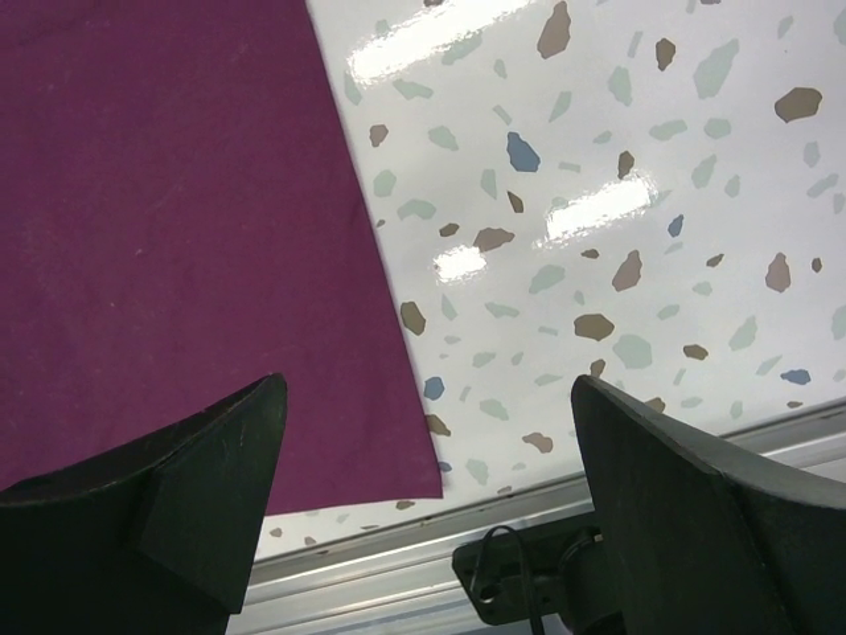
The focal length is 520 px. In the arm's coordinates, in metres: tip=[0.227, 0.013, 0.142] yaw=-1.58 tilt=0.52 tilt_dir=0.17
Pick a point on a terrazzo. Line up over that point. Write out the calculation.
Terrazzo: at (621, 199)
Spot straight below the gripper: (456, 267)
Offset right in the image ≈ 0.081 m
Offset up in the image ≈ 0.038 m
Image right, in the arm's axes = (cos(yaw), sin(yaw)) = (cos(-1.58), sin(-1.58)) = (-0.009, -1.000)
Image up, in the arm's axes = (-sin(yaw), cos(yaw)) = (1.000, -0.009)
Move = offset right × image right + offset up × image up = 0.081 × (-0.009, -1.000) + 0.038 × (1.000, -0.009) = (0.037, -0.081) m
New position = tip + move = (0.227, 0.013) + (0.037, -0.081) = (0.264, -0.068) m
Length of the move = √(0.037² + (-0.081)²) = 0.089 m
Lined up before the move (within 0.02 m)? 0.089 ≥ 0.02, so no
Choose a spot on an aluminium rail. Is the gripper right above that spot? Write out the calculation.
Aluminium rail: at (382, 561)
Spot straight below the gripper: (456, 267)
Offset right in the image ≈ -0.049 m
Offset up in the image ≈ -0.213 m
Image right, in the arm's axes = (cos(yaw), sin(yaw)) = (cos(-1.58), sin(-1.58)) = (-0.009, -1.000)
Image up, in the arm's axes = (-sin(yaw), cos(yaw)) = (1.000, -0.009)
Move = offset right × image right + offset up × image up = -0.049 × (-0.009, -1.000) + (-0.213) × (1.000, -0.009) = (-0.213, 0.051) m
New position = tip + move = (0.227, 0.013) + (-0.213, 0.051) = (0.014, 0.064) m
Length of the move = √((-0.213)² + 0.051²) = 0.219 m
Lined up (within 0.02 m)? 0.219 ≥ 0.02, so no
